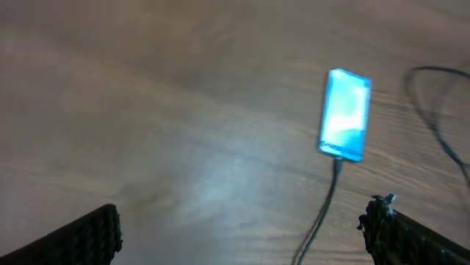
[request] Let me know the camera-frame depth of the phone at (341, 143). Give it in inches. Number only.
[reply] 15
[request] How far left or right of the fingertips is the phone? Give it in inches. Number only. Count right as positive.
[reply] 7
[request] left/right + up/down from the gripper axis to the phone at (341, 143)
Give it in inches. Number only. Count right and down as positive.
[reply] 7, 4
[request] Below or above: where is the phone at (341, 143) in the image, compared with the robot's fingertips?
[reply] above
